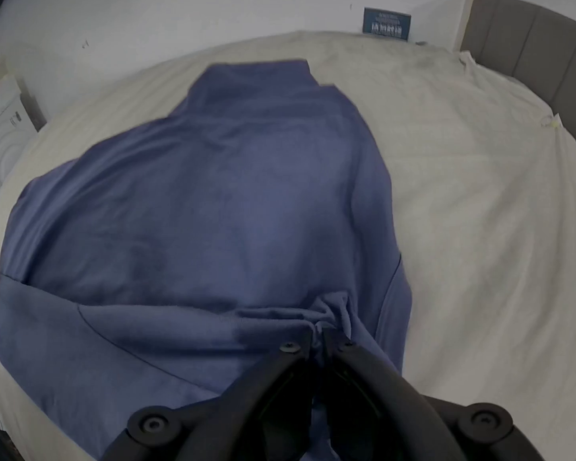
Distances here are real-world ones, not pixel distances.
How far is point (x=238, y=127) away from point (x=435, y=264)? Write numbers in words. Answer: two hundred eleven millimetres
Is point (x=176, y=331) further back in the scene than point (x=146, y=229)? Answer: no
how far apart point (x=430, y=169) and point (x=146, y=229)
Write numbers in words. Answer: two hundred forty-three millimetres
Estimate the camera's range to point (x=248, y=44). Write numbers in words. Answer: five hundred thirteen millimetres
